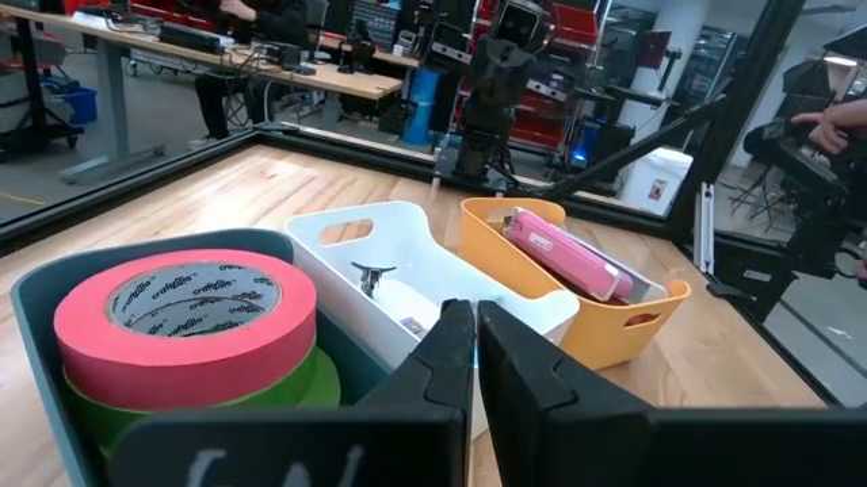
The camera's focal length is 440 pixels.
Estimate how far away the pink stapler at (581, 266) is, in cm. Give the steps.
Real size ≈ 14.4 cm
Endpoints: (508, 218), (625, 295)
Apparent size = √((625 - 508)² + (295 - 218)²) = 140 px
Depth = focal length · real size / apparent size = 440 · 14.4 / 140 = 45.3 cm
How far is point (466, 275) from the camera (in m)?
0.388
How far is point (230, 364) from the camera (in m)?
0.191
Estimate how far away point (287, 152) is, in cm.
73.2
